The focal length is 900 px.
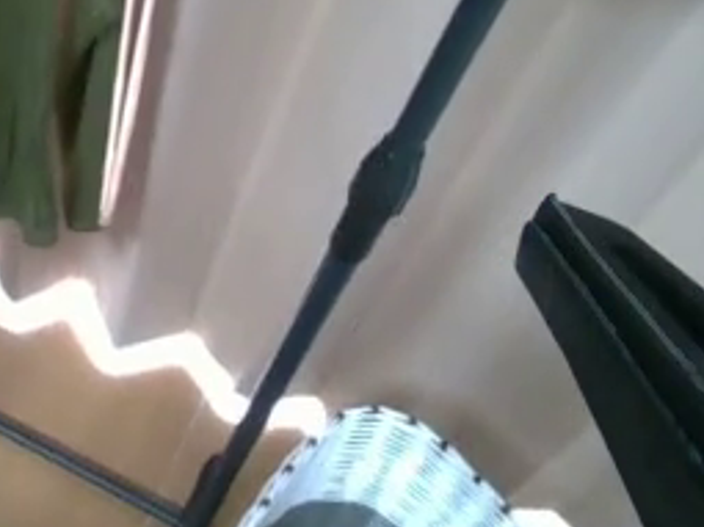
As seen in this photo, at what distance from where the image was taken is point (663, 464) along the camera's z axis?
0.434ft

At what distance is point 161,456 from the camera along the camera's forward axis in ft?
3.812

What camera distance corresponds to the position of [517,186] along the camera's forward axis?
0.918 meters

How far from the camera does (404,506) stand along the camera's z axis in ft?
2.984

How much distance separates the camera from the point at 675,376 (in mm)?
128

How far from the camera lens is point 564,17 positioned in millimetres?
762

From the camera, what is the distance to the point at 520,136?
86.6 cm

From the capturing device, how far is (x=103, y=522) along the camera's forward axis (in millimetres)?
1093

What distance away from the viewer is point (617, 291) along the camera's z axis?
0.478 feet
